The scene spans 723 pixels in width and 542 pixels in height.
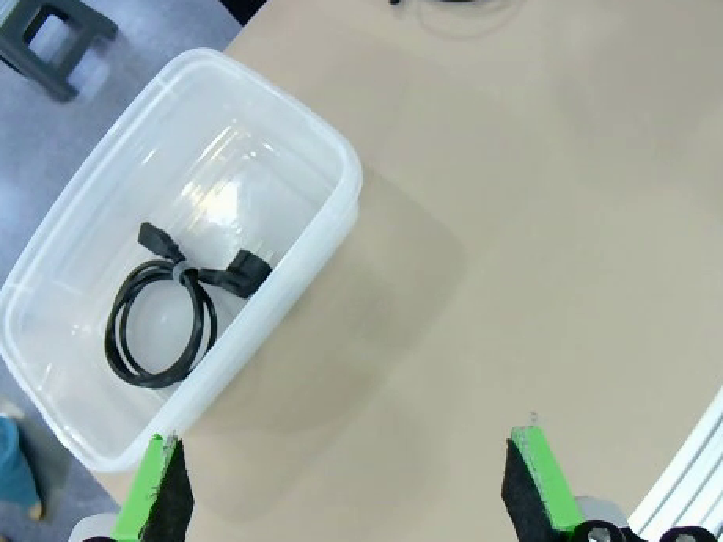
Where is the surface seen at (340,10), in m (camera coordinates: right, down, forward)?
(-0.021, -0.279, 0.567)

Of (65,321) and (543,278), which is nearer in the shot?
(543,278)

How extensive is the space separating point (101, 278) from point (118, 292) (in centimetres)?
3.5

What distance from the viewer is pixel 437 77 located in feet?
1.739

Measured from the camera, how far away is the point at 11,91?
1812 mm

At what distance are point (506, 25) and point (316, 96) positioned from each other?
0.205 meters

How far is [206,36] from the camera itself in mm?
1658

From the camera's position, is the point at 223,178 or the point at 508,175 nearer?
the point at 508,175

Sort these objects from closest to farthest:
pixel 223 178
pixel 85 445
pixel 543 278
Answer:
pixel 85 445 < pixel 543 278 < pixel 223 178

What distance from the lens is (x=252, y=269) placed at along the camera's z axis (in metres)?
0.476

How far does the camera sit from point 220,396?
1.686 feet

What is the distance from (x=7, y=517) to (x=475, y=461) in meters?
1.774

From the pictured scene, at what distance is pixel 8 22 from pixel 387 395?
1.662m

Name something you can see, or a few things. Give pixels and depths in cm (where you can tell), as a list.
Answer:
- table (555, 225): 48.2 cm
- clear bin (346, 181)

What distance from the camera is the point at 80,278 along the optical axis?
0.517 meters

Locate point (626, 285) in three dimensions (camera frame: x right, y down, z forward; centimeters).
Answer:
(23.0, 1.0, 46.1)

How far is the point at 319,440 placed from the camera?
488 millimetres

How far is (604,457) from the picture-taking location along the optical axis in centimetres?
43.8
